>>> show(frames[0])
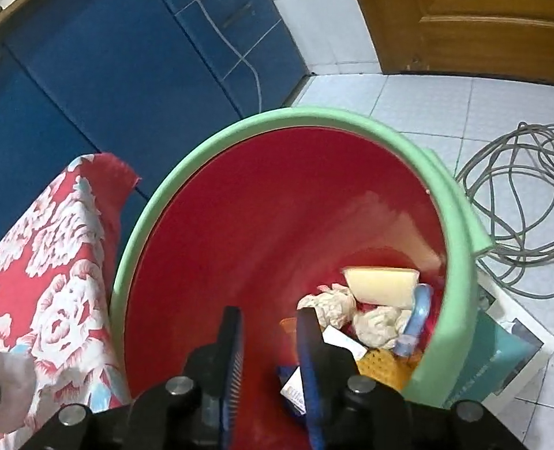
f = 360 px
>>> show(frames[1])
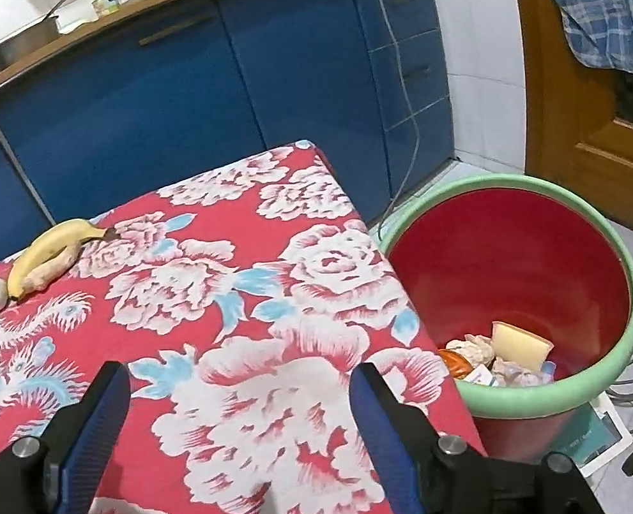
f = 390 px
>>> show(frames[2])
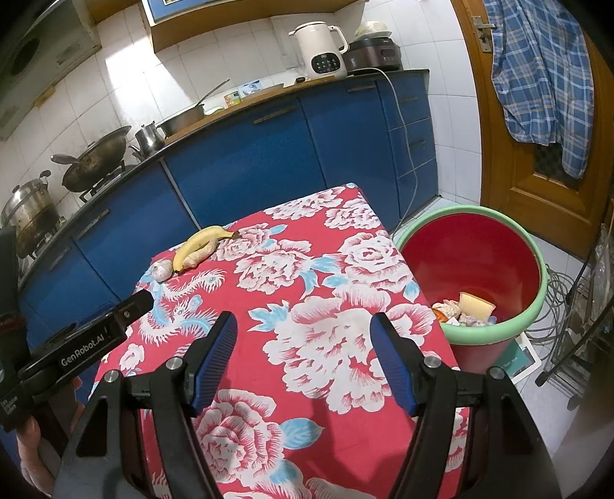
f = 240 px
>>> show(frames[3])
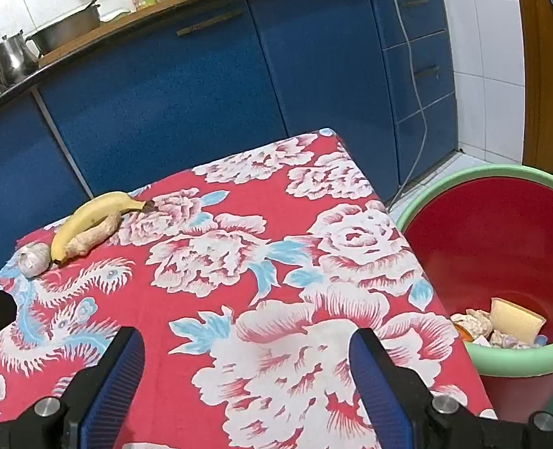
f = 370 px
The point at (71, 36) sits 27.8 in from the camera.
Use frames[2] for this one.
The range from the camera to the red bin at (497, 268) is 13.1 in.
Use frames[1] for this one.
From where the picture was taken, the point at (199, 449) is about 8.2 in away.
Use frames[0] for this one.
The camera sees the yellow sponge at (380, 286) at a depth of 14.4 in.
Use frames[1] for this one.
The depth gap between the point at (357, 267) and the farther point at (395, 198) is 36.7 in.
